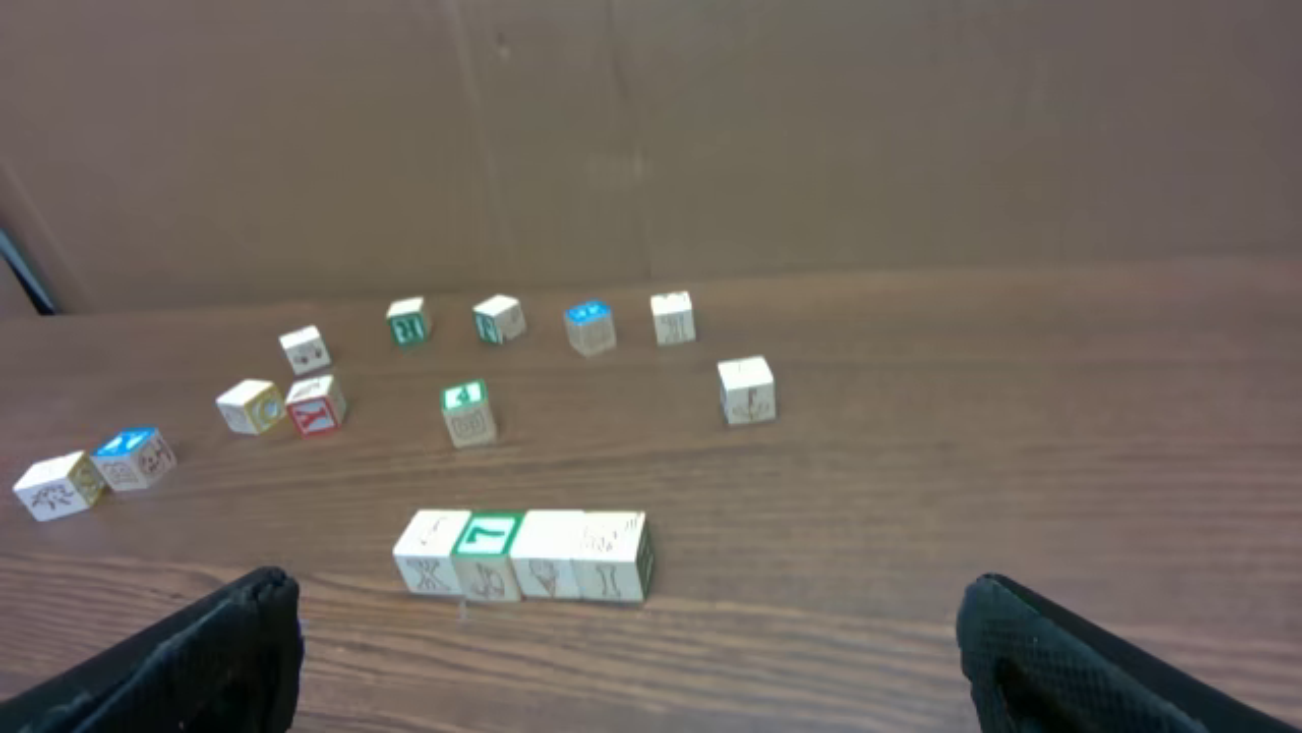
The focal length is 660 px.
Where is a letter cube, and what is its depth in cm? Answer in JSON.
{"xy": [133, 459], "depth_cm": 43.7}
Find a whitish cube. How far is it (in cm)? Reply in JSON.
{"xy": [544, 548], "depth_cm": 30.0}
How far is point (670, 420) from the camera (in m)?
0.42
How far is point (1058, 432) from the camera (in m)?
0.36
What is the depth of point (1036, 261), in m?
0.55
